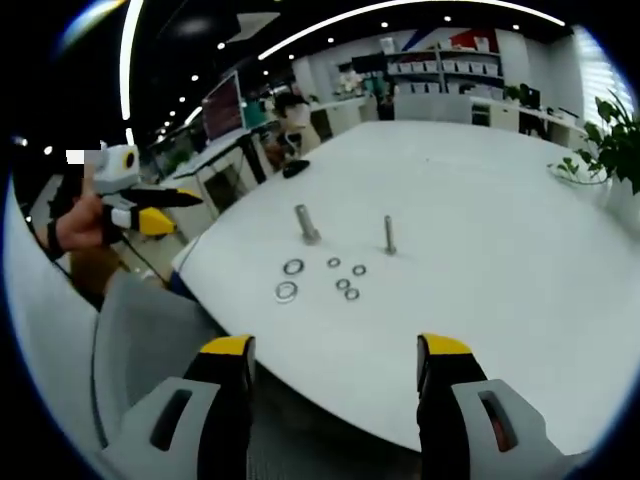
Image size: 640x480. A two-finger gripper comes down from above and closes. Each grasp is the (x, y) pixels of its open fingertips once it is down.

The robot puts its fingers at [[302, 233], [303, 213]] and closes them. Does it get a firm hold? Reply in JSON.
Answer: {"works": true}

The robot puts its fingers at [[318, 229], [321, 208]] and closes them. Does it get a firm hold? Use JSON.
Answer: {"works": false, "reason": "misses"}

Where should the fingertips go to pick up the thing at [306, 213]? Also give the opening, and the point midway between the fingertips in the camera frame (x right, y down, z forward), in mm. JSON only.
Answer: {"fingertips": [[294, 224], [316, 218]], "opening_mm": 38, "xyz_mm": [-35, -38, 347]}

